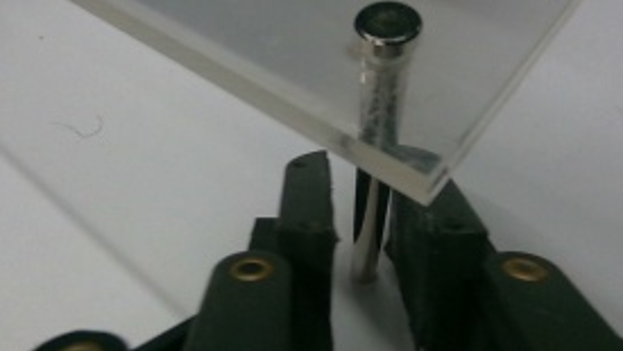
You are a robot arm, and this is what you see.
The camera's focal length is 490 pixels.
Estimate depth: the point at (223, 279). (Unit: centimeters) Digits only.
6.8

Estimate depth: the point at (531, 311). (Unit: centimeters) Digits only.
6.0

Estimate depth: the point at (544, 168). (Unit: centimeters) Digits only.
11.6

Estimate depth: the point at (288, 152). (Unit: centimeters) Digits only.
13.2

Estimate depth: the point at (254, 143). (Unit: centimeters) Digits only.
13.5

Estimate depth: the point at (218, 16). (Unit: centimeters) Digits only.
16.1

